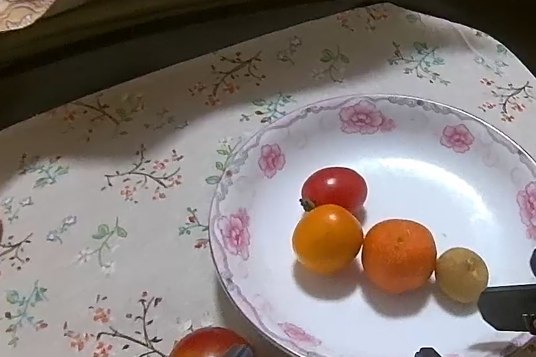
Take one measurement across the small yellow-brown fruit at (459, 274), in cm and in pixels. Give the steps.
True span ≈ 2.6 cm
Endpoints: (445, 296), (475, 252)
Span in pixels = √((475 − 445)² + (296 − 252)²) = 53 px
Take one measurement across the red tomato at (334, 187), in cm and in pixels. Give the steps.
True span ≈ 3.4 cm
Endpoints: (304, 182), (367, 193)
Span in pixels = √((367 − 304)² + (193 − 182)²) = 64 px
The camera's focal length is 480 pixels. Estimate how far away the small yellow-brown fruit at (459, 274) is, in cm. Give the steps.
Distance from the camera = focal length × true span ÷ span in pixels = 480 × 2.6 ÷ 53 = 23.5 cm
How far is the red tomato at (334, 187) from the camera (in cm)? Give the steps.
Distance from the camera = focal length × true span ÷ span in pixels = 480 × 3.4 ÷ 64 = 25.5 cm
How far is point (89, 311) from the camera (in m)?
0.231
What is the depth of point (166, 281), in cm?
24.4
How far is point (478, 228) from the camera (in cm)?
26.1
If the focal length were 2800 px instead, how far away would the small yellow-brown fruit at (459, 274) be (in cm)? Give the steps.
Distance from the camera = focal length × true span ÷ span in pixels = 2800 × 2.6 ÷ 53 = 137.4 cm
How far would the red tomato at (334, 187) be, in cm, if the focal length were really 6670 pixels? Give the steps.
Distance from the camera = focal length × true span ÷ span in pixels = 6670 × 3.4 ÷ 64 = 354.3 cm
